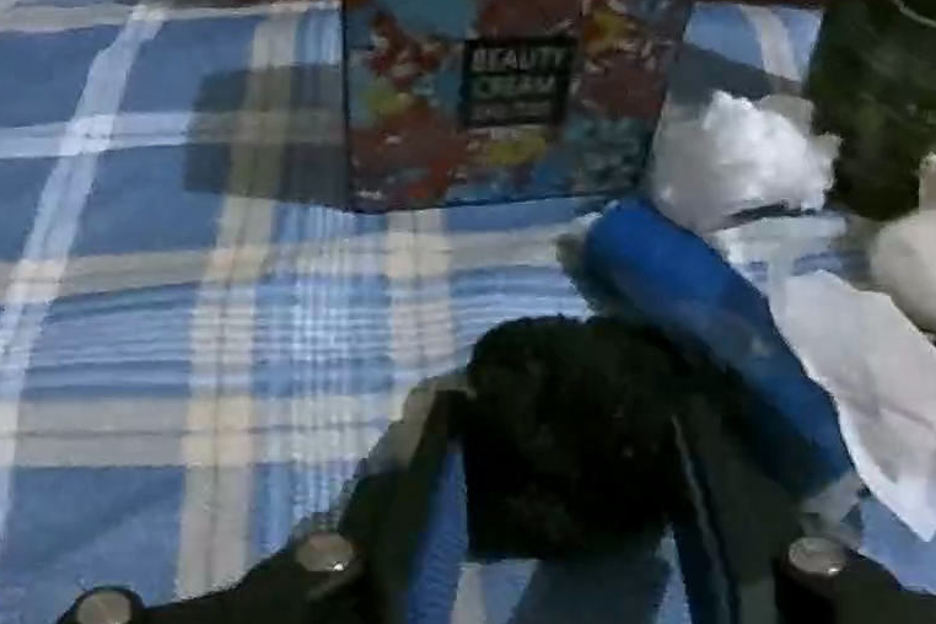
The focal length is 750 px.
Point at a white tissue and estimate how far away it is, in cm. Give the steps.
Location: (738, 156)
Endpoints: (727, 95), (752, 209)
Size in pixels = sqrt((752 - 727)**2 + (209 - 95)**2) = 117 px
True size ~ 2.4 cm
Depth = focal length * true size / size in pixels = 750 * 2.4 / 117 = 15.4 cm
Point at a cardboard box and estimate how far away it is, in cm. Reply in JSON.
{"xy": [514, 1], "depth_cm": 13.3}
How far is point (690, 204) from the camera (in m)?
0.155
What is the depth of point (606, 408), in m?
0.109
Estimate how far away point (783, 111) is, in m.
0.175
